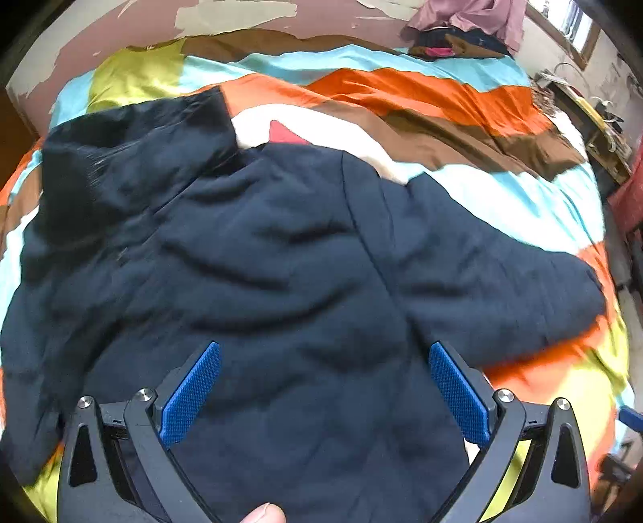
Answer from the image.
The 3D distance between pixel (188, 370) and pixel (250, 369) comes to 9.1 cm.
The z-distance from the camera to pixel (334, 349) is 17.4 cm.
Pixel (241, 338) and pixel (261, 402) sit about 5.2 cm from each other.
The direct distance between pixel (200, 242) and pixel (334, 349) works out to 13.4 cm.
